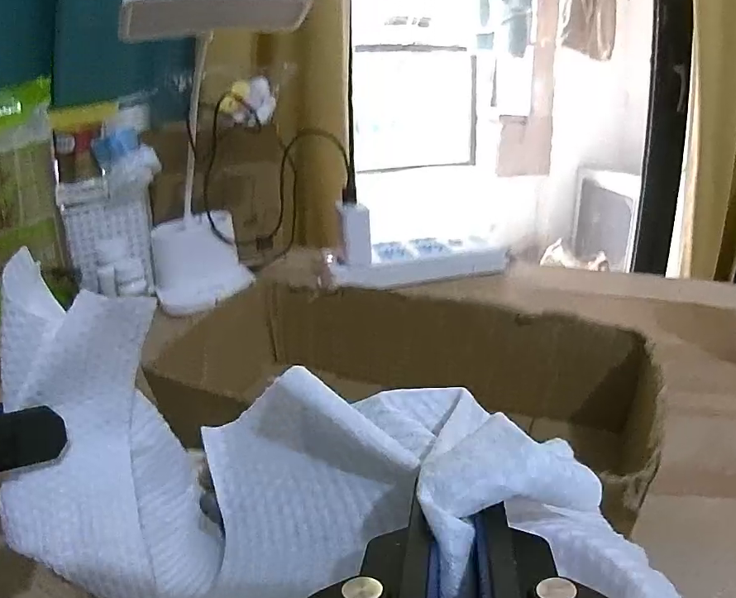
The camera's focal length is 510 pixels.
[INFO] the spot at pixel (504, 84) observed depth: 2299 millimeters
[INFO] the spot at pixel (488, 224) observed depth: 2567 millimeters
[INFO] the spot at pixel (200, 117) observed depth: 528 millimeters
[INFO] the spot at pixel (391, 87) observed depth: 2264 millimeters
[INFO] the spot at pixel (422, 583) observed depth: 75 millimeters
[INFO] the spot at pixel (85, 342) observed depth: 179 millimeters
